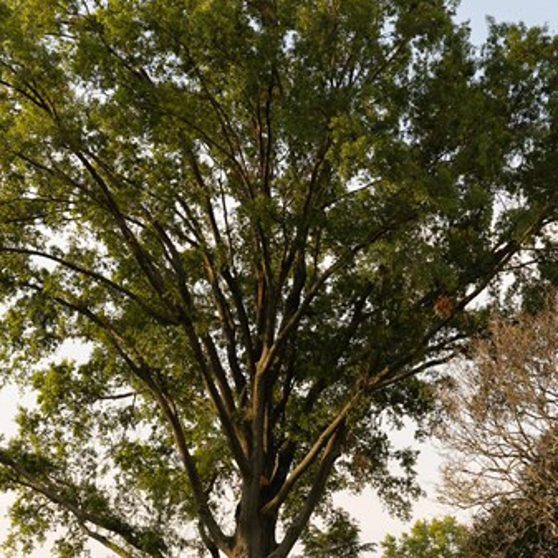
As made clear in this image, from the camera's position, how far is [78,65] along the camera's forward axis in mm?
17551

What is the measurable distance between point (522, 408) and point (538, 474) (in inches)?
42.8

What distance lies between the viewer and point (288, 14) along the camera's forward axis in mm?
17310

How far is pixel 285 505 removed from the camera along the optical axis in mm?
23752

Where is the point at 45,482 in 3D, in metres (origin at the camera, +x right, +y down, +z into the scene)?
(-4.50, 3.95, 20.39)

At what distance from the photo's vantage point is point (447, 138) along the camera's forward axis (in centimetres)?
1798

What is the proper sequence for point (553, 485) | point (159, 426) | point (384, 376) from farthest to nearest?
point (159, 426) → point (384, 376) → point (553, 485)

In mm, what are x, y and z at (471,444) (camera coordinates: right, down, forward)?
(3047, 2629, 16212)

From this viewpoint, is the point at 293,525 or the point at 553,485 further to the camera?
the point at 293,525

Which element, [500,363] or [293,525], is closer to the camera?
[500,363]

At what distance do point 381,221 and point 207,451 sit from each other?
7379mm

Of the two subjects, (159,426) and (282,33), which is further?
(159,426)

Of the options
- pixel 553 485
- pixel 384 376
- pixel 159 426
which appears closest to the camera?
pixel 553 485

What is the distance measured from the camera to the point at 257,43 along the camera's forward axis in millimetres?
17316

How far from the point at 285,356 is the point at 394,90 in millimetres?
5983

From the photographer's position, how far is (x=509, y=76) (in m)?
18.7

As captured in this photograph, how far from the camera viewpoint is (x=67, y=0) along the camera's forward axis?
1876cm

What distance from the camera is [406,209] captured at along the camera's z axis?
17374 millimetres

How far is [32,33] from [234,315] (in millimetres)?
6950

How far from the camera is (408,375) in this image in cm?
1995

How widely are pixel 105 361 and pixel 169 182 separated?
464 cm

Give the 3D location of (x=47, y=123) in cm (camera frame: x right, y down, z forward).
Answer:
(-384, -258, 1783)

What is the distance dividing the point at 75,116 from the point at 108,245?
12.6ft
